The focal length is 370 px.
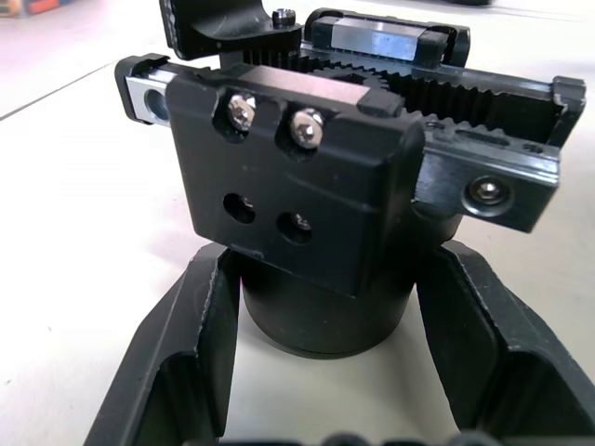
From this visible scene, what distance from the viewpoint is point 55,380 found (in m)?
0.089

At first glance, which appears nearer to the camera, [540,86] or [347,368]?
[540,86]

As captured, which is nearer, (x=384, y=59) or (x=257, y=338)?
(x=384, y=59)

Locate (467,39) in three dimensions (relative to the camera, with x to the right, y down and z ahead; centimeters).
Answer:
(3.4, -3.5, 7.1)

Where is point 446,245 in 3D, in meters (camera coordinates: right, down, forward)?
(0.031, 0.006, 0.076)

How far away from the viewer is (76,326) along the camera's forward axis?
10.0 centimetres

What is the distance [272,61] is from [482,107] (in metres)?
0.042

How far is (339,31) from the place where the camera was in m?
0.077

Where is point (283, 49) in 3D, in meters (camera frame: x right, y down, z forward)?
(-0.003, -0.035, 0.077)

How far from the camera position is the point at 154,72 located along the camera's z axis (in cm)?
6.7

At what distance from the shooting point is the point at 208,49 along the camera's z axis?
0.230 feet

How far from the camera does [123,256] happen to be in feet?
0.392

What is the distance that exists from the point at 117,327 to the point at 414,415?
0.079 metres

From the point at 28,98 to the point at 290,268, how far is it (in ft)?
0.800

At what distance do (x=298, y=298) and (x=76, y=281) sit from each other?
0.254 feet

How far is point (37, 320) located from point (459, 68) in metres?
0.123

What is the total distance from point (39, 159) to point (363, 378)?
0.555ft

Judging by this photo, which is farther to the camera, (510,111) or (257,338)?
(257,338)

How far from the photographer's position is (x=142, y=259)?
0.118 m

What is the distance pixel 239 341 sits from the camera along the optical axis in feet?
0.311

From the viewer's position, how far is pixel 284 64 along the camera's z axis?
7.9 cm
